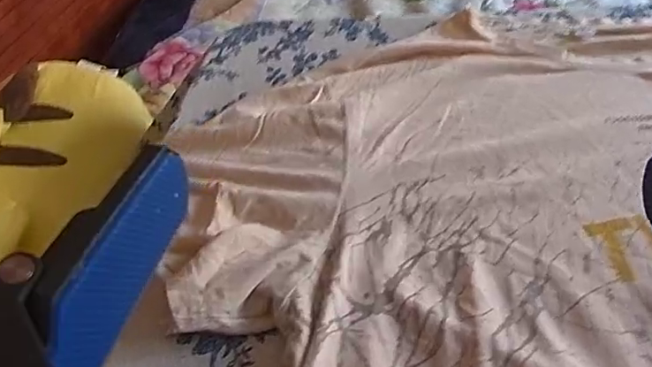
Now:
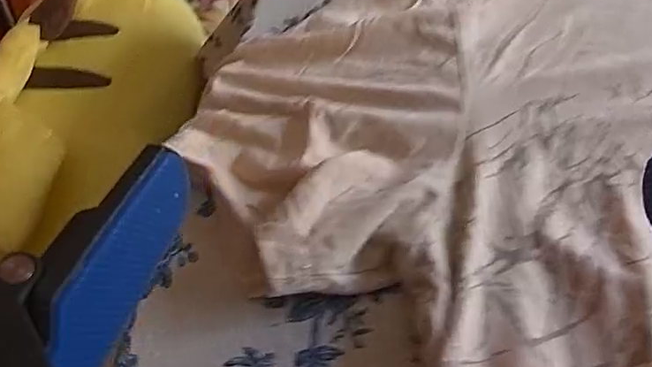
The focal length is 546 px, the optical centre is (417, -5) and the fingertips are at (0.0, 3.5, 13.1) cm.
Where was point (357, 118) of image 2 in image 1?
[253, 196]
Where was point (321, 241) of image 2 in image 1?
[213, 292]
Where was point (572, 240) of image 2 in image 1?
[420, 298]
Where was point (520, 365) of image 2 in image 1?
out of view
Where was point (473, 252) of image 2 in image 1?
[333, 305]
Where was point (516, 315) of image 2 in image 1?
[365, 355]
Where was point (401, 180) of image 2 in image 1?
[283, 247]
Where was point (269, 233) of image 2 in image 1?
[176, 285]
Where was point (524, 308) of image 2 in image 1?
[372, 350]
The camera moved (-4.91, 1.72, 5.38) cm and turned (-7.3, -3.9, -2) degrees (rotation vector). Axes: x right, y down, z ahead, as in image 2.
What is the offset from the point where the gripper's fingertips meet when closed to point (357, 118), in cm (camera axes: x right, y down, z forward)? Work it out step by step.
Match in image 1: (253, 196)
Lens distortion: too large to triangulate
Estimated depth ≈ 26.5 cm
Right of the camera ≈ -3.0 cm
Down from the camera ≈ 6.1 cm
Offset = (right, down, depth) - fingertips = (-3.0, 6.1, 26.5) - (0.0, 3.5, 13.1) = (-3.0, 2.6, 13.4) cm
Between the fingers? no
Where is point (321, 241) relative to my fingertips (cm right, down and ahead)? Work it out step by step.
Match in image 1: (213, 292)
Lens distortion: too large to triangulate
Estimated depth ≈ 18.5 cm
Right of the camera ≈ -3.6 cm
Down from the camera ≈ 9.1 cm
Offset = (right, down, depth) - fingertips = (-3.6, 9.1, 18.5) - (0.0, 3.5, 13.1) = (-3.6, 5.6, 5.4) cm
Between the fingers? no
